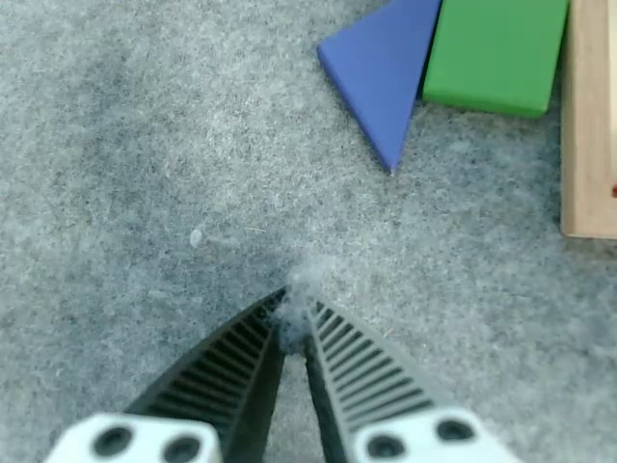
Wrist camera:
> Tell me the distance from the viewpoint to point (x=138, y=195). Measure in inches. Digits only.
6.0
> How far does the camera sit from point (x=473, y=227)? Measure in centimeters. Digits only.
13.0
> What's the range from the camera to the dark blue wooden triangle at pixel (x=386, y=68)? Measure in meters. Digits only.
0.134
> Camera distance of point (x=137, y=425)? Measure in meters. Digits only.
0.072
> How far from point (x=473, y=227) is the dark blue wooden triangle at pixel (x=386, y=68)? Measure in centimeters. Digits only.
5.5
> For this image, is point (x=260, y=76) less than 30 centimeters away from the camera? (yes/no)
Yes
